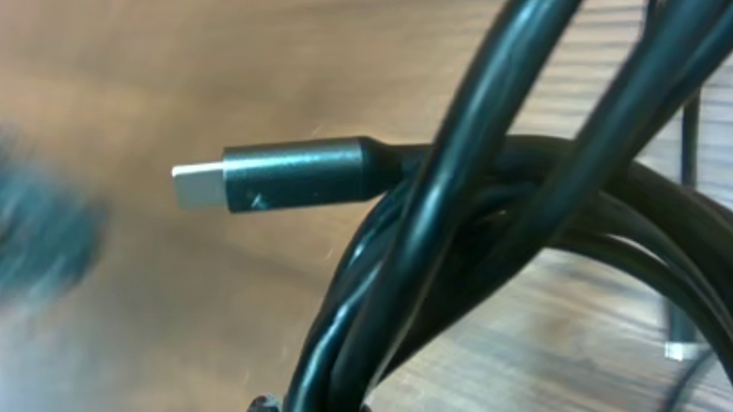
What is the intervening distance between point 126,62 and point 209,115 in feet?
0.273

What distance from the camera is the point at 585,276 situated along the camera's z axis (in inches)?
9.51

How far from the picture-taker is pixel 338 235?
0.950 feet

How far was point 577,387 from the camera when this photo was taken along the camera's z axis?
0.237 m

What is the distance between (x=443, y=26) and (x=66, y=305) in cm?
28.1

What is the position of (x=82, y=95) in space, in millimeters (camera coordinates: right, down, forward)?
(-190, -74, 383)

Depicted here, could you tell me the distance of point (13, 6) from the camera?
0.430 metres

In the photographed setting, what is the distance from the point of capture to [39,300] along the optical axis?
0.371 m

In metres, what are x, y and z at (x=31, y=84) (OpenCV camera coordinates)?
(-0.240, -0.087, 0.407)

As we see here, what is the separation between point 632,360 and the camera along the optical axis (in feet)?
0.757

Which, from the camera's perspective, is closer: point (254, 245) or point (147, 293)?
point (254, 245)

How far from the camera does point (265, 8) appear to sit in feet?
1.080

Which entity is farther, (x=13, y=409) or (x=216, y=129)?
(x=13, y=409)

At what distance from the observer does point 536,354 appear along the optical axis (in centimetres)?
24.5

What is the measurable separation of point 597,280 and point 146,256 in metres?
0.243

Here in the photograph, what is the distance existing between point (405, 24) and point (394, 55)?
0.053ft

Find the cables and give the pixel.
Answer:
[628,209]

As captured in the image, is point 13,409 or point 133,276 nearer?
point 133,276
